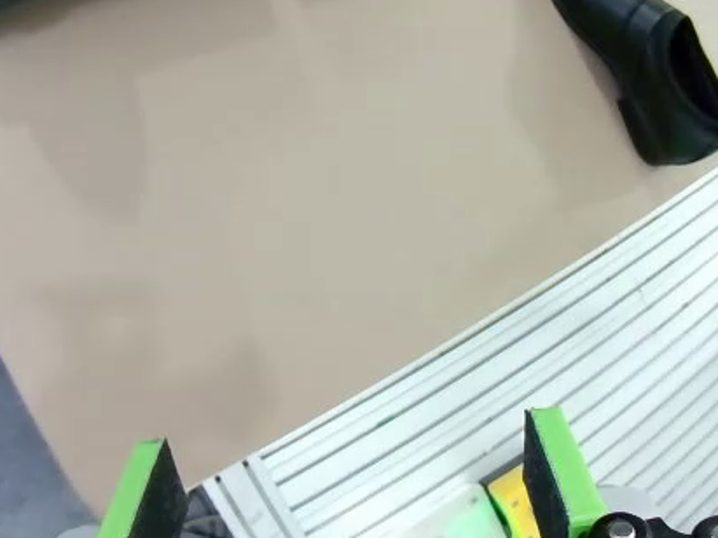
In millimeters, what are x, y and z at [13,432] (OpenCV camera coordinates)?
(-731, 349, 1174)

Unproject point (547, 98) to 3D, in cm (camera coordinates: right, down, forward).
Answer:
(16.3, -14.6, 51.8)

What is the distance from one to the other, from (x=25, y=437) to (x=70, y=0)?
107.7 cm

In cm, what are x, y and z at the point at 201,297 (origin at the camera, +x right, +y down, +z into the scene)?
(-10.9, 2.0, 43.0)

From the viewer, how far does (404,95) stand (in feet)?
1.568

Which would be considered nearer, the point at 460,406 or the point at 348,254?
the point at 348,254

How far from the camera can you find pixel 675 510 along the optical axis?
2.391ft

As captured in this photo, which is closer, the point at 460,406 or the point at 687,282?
the point at 460,406

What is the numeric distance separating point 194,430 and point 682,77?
0.494 meters

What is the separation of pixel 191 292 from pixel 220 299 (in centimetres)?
2.1

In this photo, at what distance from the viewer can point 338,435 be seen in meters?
0.601

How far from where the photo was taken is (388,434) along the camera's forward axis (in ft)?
2.017

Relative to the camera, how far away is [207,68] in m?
0.434

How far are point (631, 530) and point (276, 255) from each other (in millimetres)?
369

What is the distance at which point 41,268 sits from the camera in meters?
0.397

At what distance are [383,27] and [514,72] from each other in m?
0.120

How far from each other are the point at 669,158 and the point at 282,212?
1.112 ft

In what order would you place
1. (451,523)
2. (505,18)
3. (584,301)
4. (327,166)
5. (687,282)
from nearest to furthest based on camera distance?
1. (327,166)
2. (505,18)
3. (451,523)
4. (584,301)
5. (687,282)

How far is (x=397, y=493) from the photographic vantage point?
24.22 inches

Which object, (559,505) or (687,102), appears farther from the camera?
(687,102)

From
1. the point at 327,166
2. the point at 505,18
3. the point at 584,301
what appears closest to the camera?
the point at 327,166

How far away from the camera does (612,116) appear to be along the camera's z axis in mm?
539

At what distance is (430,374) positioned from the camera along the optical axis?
2.066ft
